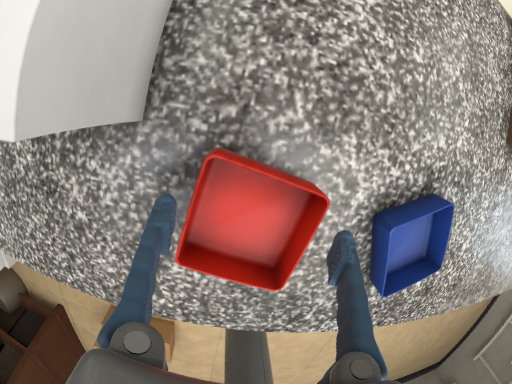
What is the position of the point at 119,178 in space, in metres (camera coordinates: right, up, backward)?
(-0.153, 0.015, -0.223)

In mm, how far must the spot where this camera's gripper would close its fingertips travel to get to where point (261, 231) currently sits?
80

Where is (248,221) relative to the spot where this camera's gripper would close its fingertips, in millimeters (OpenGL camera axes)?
(-8, -2, -73)

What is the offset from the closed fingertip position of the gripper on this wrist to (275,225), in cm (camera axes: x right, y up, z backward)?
(2.2, -0.7, -7.7)

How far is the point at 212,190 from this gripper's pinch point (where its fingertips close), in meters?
0.08

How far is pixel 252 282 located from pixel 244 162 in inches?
5.06

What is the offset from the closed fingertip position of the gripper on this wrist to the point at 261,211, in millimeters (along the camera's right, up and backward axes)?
(7, 9, -70)

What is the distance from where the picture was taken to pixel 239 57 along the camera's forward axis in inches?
7.61

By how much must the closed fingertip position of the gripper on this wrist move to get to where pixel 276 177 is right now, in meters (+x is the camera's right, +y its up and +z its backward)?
(0.018, 0.042, -0.015)

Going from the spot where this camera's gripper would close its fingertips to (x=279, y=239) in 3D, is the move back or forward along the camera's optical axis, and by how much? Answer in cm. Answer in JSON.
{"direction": "forward", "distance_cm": 8.4}

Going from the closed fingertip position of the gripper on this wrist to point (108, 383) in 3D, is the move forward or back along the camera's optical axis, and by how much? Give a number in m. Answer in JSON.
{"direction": "back", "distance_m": 0.143}

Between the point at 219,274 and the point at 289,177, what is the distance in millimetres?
121

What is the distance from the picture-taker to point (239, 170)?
0.748 ft

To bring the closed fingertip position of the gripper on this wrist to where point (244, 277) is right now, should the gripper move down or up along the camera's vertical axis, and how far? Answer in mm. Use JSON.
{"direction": "down", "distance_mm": 62}

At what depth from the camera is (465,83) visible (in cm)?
20.8

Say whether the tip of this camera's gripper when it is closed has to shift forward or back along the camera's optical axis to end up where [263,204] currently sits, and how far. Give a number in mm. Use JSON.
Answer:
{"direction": "forward", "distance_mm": 68}

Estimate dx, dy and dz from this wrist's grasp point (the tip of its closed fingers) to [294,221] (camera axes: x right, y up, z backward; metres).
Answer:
(0.044, -0.003, -0.077)

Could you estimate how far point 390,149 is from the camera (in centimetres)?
23.5

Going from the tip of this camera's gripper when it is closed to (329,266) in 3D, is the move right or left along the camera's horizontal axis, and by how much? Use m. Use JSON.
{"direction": "right", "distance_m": 0.057}

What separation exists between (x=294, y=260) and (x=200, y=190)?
0.12m
